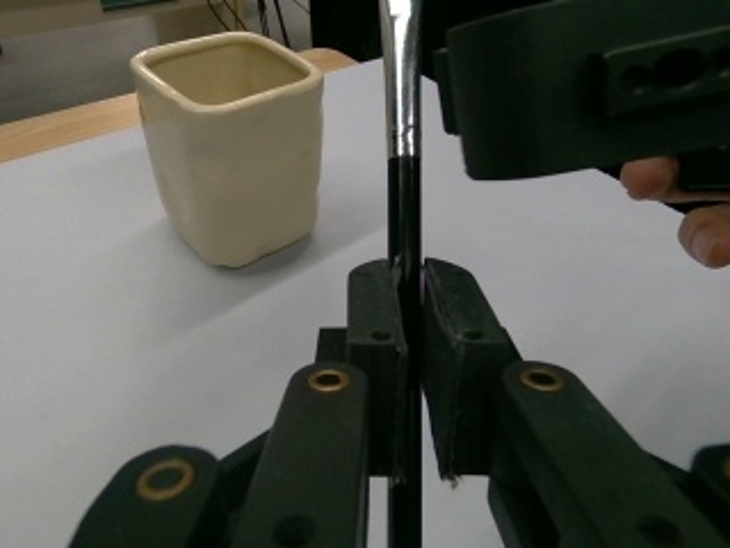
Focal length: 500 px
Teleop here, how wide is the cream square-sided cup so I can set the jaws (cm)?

Approximately 9.6 centimetres.

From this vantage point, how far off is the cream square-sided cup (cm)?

Approximately 30.2 centimetres.

